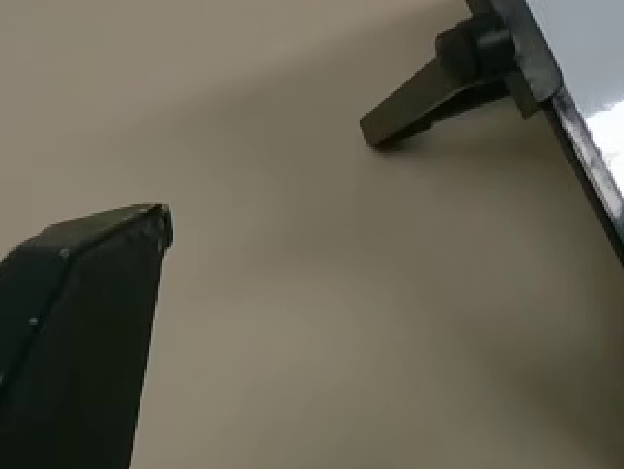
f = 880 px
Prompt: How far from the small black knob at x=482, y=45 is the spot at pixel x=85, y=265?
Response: ~4.4 inches

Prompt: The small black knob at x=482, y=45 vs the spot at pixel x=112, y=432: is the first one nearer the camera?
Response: no

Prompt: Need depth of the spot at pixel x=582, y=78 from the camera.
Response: ~6.9 inches

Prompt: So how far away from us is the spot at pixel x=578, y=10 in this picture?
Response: ~7.1 inches

